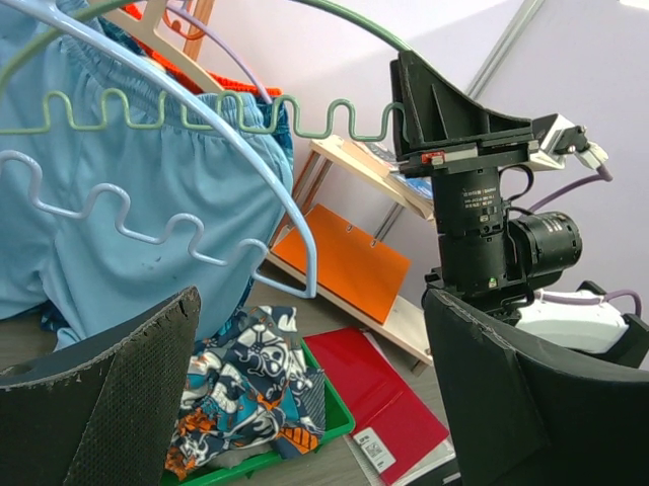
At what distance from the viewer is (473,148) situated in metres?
0.315

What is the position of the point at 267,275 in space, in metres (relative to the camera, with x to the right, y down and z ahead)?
(-0.142, 0.075, 0.978)

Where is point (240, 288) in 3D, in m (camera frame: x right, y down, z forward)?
(-0.105, 0.053, 0.496)

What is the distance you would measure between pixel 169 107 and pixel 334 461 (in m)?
0.569

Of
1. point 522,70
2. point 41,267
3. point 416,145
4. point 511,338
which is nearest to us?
point 511,338

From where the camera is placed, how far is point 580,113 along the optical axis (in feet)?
3.232

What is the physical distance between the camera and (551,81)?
3.411 ft

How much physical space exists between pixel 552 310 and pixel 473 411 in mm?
375

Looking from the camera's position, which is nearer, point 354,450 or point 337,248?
point 354,450

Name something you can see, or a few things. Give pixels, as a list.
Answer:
- bare pale blue wavy-barred hanger (276, 186)

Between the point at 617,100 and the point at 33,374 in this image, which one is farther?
the point at 617,100

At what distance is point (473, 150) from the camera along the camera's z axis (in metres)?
0.315

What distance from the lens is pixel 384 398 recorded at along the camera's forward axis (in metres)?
0.815

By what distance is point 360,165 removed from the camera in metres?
0.862

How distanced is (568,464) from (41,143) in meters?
0.521

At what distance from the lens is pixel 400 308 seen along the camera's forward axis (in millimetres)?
1042

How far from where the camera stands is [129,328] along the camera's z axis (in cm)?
10.2

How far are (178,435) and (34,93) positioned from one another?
40.8 cm
